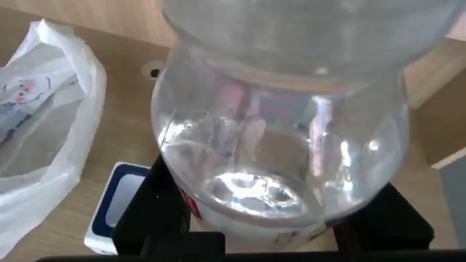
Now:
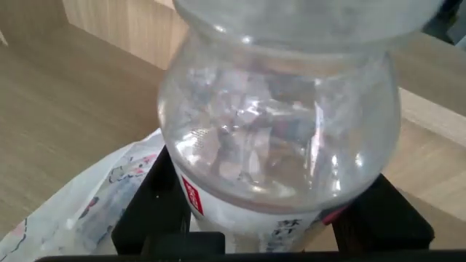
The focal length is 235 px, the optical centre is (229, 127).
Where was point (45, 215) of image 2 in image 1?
out of view
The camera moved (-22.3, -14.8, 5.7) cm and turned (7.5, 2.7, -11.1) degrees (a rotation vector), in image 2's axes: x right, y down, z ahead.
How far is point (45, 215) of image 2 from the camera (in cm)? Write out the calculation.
In image 1: out of view, so can't triangulate
Estimated depth ≈ 25.8 cm
